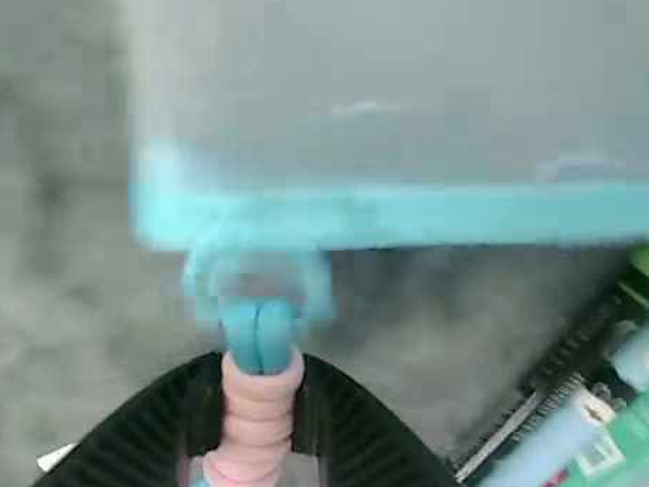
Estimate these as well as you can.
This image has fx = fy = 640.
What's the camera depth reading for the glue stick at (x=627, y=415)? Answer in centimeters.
16.1

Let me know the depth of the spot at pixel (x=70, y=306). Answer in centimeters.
15.8

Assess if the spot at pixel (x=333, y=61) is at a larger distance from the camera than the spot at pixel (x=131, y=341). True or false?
false

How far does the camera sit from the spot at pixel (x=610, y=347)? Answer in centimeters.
16.1

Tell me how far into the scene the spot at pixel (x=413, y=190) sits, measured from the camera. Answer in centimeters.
14.9

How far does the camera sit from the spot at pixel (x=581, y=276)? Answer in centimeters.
16.0

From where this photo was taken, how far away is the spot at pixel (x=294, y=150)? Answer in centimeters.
14.6

